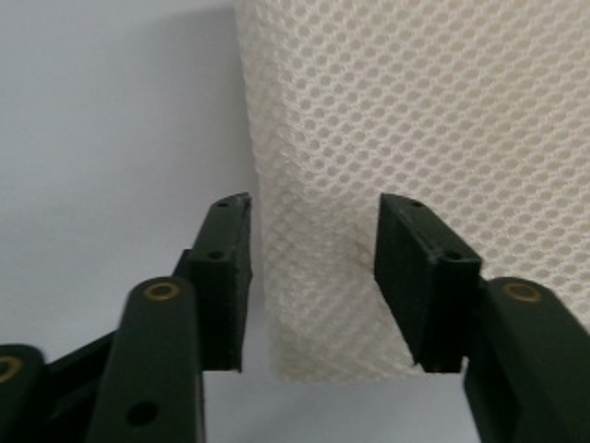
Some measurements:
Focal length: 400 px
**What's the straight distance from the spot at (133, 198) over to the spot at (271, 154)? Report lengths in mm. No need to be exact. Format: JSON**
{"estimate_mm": 54}

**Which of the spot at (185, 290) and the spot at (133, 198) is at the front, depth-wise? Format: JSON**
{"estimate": "spot at (185, 290)"}

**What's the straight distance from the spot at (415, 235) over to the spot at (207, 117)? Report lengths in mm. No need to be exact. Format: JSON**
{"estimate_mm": 111}

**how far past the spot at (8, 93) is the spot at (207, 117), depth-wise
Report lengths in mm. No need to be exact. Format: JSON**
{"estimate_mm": 30}

